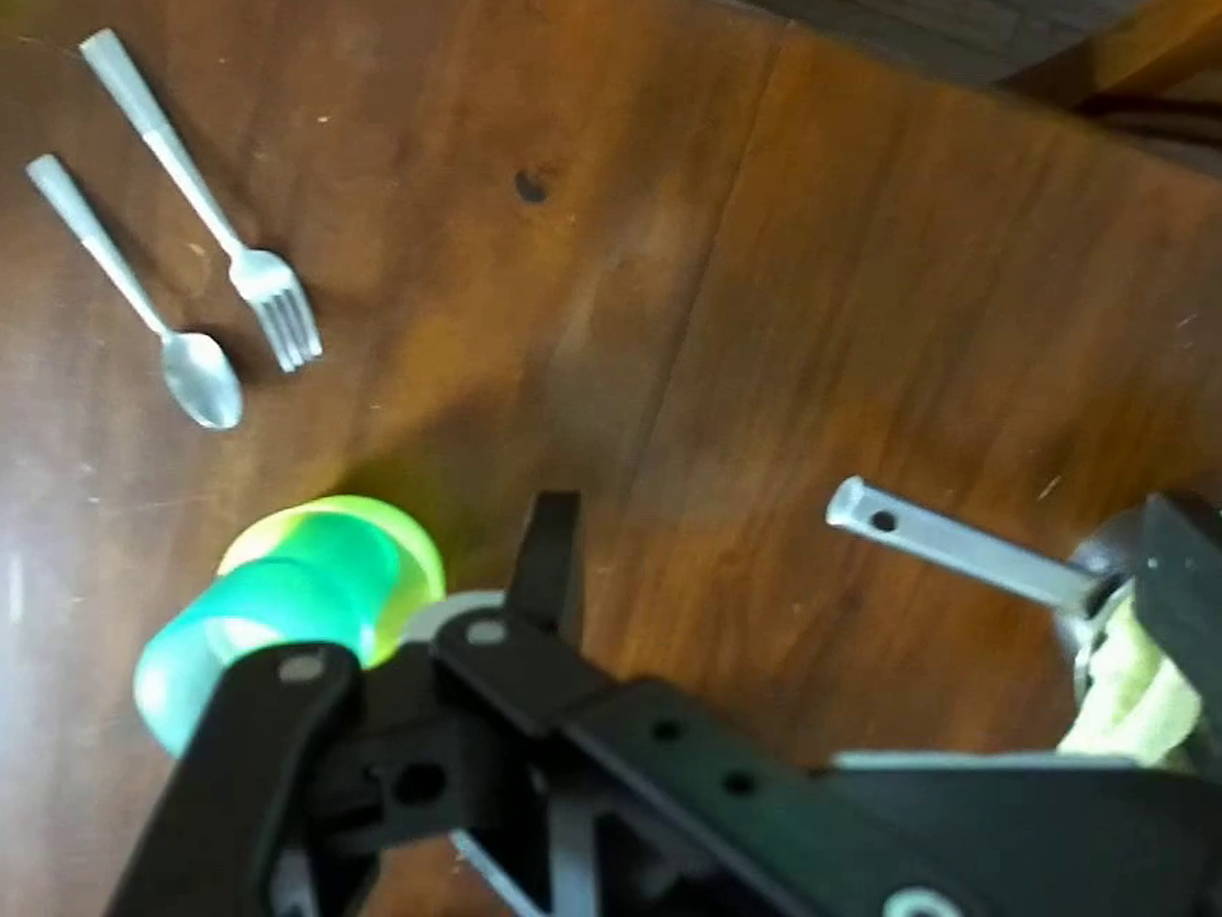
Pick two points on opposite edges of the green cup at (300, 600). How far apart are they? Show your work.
Actual size: about 15.5 cm
Endpoints: (134, 677), (431, 541)
Size in pixels = sqrt((431 - 134)^2 + (677 - 541)^2) = 327 px
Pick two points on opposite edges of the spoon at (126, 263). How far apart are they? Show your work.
Actual size: about 16.1 cm
Endpoints: (57, 159), (233, 426)
Size in pixels = sqrt((233 - 57)^2 + (426 - 159)^2) = 320 px
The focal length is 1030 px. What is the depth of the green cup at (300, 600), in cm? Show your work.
Distance = focal length * actual size / size in pixels = 1030 * 15.5 / 327 = 48.8 cm
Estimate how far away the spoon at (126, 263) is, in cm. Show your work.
Distance = focal length * actual size / size in pixels = 1030 * 16.1 / 320 = 51.8 cm
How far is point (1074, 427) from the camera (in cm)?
55.4
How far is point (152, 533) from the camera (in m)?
0.591
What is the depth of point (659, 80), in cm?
50.8
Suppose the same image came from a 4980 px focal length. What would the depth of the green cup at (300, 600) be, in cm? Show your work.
Distance = focal length * actual size / size in pixels = 4980 * 15.5 / 327 = 236.1 cm
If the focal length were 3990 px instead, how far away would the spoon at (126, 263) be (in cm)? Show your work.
Distance = focal length * actual size / size in pixels = 3990 * 16.1 / 320 = 200.7 cm
